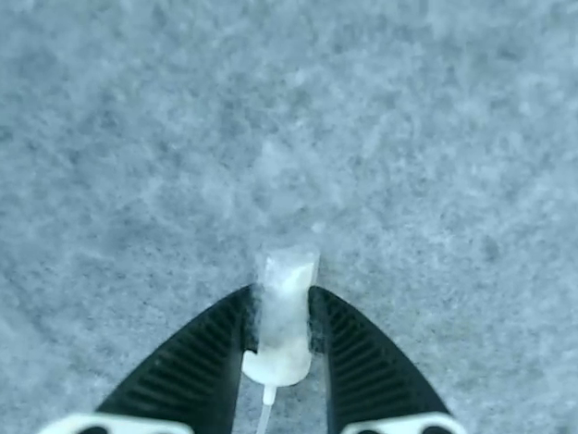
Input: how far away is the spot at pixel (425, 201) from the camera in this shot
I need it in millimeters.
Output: 116 millimeters
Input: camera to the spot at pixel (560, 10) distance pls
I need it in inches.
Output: 3.7 inches
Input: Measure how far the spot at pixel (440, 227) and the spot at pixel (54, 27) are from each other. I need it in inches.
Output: 4.3 inches
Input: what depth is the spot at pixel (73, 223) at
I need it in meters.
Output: 0.119 meters
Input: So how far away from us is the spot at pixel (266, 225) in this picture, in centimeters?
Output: 11.9 centimeters
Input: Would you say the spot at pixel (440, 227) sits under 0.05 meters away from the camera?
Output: no
